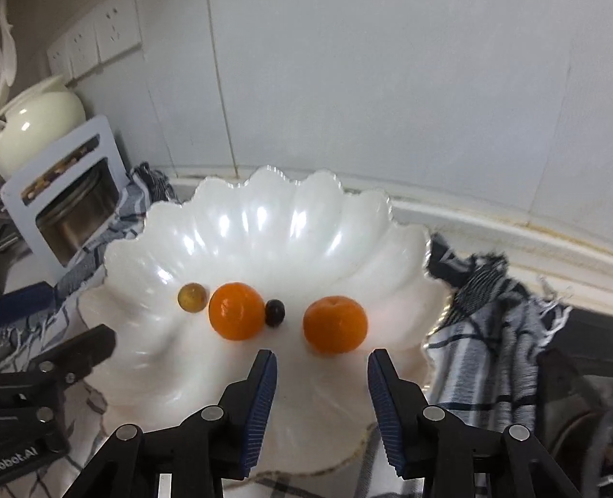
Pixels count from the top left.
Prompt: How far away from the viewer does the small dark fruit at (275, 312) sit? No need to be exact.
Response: around 231 mm

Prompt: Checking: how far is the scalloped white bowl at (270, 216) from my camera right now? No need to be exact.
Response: around 305 mm

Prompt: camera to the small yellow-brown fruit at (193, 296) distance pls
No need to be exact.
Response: around 242 mm

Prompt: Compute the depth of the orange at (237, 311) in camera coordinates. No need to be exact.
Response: around 215 mm

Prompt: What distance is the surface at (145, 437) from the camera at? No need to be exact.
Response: around 64 mm

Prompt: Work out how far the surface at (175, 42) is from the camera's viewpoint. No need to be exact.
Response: around 250 mm

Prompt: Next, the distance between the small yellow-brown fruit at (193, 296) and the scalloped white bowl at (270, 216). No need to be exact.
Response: around 115 mm

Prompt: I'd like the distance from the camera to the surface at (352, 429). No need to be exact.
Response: around 136 mm

